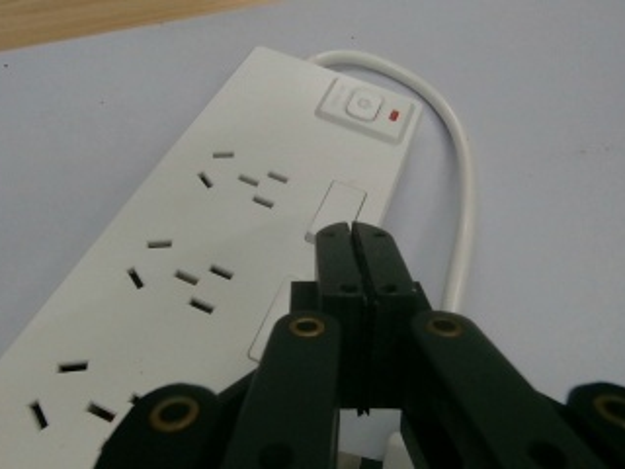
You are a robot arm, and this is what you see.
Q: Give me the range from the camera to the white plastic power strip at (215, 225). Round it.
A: 0.15 m.
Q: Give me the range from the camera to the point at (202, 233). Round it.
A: 0.15 m.
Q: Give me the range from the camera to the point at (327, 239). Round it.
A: 0.10 m.
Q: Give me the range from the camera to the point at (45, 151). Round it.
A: 0.19 m.
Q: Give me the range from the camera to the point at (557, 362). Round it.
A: 0.16 m.
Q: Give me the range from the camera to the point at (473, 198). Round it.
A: 0.17 m.
